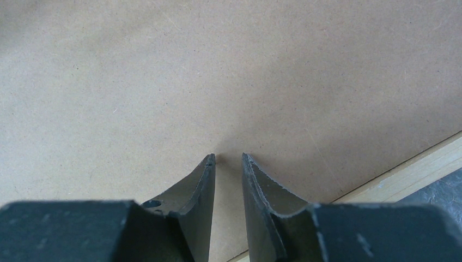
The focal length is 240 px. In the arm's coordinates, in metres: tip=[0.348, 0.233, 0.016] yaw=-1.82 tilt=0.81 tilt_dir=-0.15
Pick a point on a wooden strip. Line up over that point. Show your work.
Wooden strip: pixel (437, 162)
Where the gripper would land: (229, 157)
Gap right in the picture ≈ 0.123 m
Gap up in the picture ≈ 0.000 m
Picture right, in the arm's axes = (cos(yaw), sin(yaw)) = (cos(-1.82), sin(-1.82)) = (-0.247, -0.969)
Picture up, in the arm's axes = (-sin(yaw), cos(yaw)) = (0.969, -0.247)
Move = gap right × picture right + gap up × picture up = 0.123 × (-0.247, -0.969) + 0.000 × (0.969, -0.247) = (-0.030, -0.119) m
Goal = tip + move = (0.348, 0.233) + (-0.030, -0.119) = (0.318, 0.114) m
Length of the move = √((-0.030)² + (-0.119)²) = 0.123 m
Lined up before moving (within 0.02 m)? 0.123 ≥ 0.02, so no
